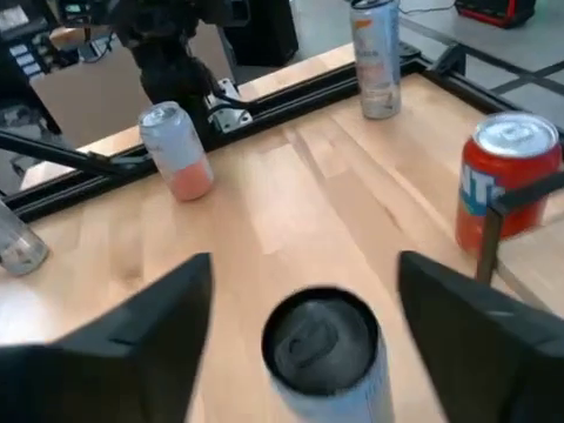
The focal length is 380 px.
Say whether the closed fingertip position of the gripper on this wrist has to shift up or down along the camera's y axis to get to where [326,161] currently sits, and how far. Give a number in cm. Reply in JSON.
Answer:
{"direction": "up", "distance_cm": 8.6}

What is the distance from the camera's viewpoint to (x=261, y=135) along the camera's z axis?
60.3 cm

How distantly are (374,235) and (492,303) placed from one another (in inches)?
13.29

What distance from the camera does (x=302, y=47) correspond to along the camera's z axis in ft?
9.491

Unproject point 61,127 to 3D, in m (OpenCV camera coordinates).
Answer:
(-1.067, -0.406, 1.807)

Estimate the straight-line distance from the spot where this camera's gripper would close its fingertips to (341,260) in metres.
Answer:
0.291

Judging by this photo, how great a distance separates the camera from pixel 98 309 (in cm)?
42.3

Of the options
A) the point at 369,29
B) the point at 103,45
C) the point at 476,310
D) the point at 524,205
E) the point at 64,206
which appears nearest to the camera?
the point at 476,310

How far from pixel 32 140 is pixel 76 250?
0.555ft

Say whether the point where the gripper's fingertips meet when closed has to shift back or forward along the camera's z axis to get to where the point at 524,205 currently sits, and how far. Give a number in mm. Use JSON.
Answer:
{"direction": "forward", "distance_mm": 62}

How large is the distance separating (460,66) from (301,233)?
0.381 m

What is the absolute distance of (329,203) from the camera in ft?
1.495

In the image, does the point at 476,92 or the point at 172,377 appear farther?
the point at 476,92

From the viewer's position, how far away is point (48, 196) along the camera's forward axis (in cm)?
61.2

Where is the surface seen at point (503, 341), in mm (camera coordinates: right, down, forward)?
(37, 22, 65)

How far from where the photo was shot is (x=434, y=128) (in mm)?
511

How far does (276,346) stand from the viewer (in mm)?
175

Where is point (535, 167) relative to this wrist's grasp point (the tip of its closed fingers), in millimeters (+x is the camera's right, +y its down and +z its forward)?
(172, -50, 165)

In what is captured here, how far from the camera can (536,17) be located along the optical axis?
92.53 inches

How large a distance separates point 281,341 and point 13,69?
7.912 ft

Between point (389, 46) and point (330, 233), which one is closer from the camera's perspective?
point (330, 233)

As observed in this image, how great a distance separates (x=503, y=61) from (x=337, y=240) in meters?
2.201

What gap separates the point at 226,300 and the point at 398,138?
31.1 centimetres

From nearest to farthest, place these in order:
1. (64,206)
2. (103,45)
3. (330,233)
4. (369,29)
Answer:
(330,233), (369,29), (64,206), (103,45)

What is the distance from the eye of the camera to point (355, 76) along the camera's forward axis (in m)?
0.638

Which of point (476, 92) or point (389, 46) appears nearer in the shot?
point (389, 46)

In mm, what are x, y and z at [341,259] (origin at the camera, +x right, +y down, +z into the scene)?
(61, 49, 395)
